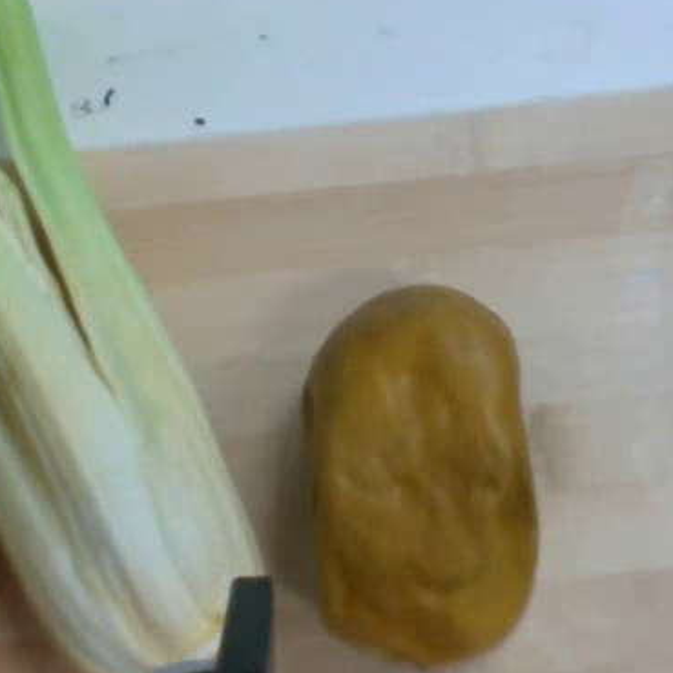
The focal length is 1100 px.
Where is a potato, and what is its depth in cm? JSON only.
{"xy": [420, 475], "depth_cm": 25.1}
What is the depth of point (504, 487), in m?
0.252
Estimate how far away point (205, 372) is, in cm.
31.1
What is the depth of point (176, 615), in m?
0.252
